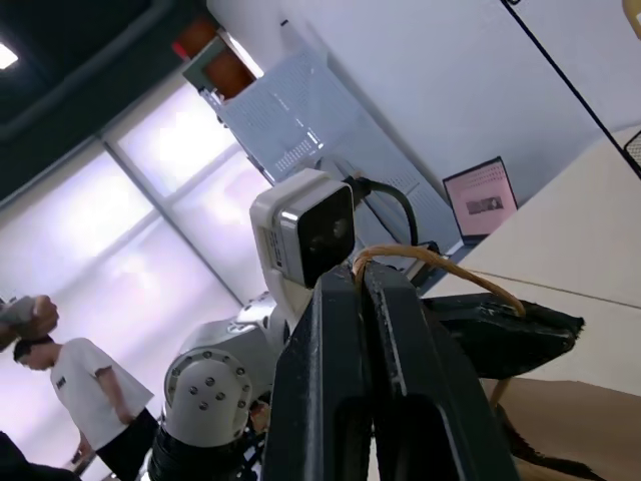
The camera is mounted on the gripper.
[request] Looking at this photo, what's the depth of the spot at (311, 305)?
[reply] 7.9 cm, roughly.
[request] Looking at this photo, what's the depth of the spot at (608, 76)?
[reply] 68.7 cm, roughly.
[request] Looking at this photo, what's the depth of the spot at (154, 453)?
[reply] 26.3 cm, roughly.
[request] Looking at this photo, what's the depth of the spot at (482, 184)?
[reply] 105.4 cm, roughly.
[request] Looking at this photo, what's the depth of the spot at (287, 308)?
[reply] 20.6 cm, roughly.
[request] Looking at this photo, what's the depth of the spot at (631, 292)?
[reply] 38.3 cm, roughly.
